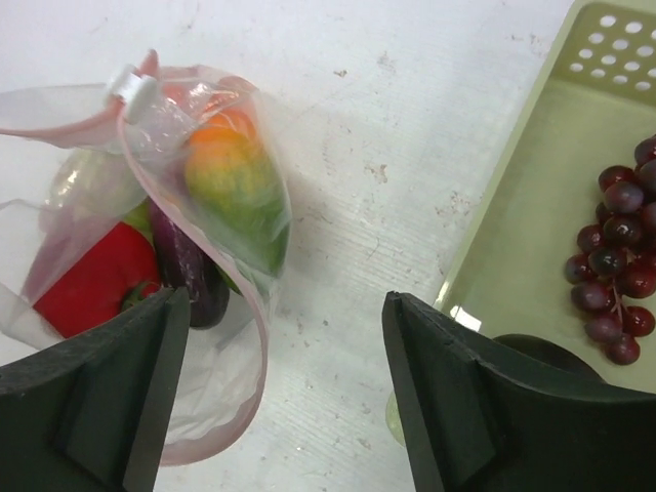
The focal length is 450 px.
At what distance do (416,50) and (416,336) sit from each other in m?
0.325

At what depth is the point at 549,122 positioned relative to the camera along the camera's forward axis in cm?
34.8

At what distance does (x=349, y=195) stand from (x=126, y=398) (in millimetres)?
287

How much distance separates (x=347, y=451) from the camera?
1.092 feet

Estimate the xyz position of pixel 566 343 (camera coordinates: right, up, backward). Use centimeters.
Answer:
(16.5, -6.8, -32.2)

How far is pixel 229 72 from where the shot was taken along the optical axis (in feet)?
1.316

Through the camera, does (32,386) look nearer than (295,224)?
Yes

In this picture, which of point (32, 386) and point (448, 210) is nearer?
point (32, 386)

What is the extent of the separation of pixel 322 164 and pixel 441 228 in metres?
0.109

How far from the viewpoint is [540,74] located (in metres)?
0.274

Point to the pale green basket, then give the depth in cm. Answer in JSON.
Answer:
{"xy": [529, 205], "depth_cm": 34.1}

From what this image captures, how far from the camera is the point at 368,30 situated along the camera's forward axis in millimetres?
387

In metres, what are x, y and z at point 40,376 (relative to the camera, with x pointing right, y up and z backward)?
(-0.047, -0.022, -0.069)

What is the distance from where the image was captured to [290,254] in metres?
0.365

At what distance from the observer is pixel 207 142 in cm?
24.9

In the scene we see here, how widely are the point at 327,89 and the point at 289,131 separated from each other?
0.160 feet

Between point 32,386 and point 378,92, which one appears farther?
point 378,92

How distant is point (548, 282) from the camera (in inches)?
13.01
